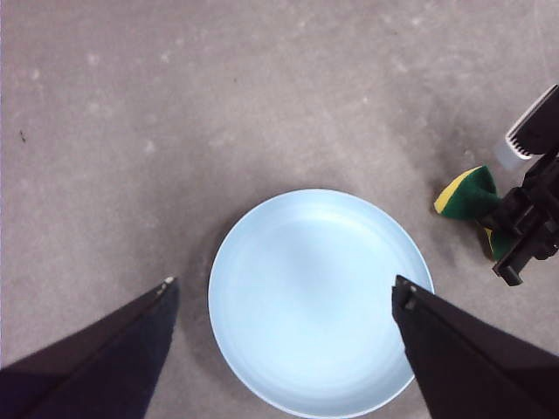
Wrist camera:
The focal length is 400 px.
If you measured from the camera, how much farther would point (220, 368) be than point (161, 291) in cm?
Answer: about 23.0 centimetres
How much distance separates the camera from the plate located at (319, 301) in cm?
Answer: about 37.4 centimetres
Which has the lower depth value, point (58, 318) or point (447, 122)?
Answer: point (58, 318)
